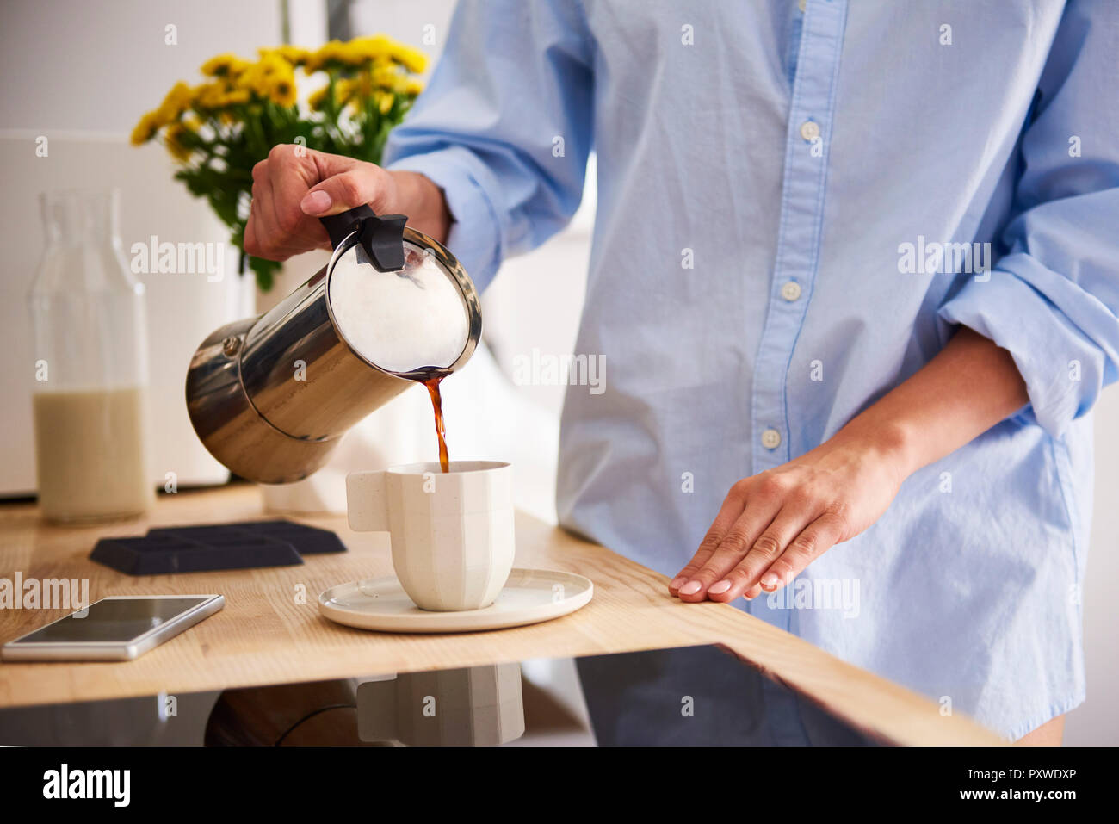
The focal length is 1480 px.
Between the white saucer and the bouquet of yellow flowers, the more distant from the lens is the bouquet of yellow flowers.
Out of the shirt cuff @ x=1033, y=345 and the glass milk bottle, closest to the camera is the shirt cuff.
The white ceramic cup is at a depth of 70.7 centimeters.
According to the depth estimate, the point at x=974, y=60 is 85.7 centimeters from the camera.
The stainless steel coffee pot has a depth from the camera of 75.1 centimeters.
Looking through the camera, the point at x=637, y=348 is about 93.8 centimeters away.
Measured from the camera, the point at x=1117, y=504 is 148.4 centimeters away.
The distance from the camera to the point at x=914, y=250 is 85.7 centimeters.
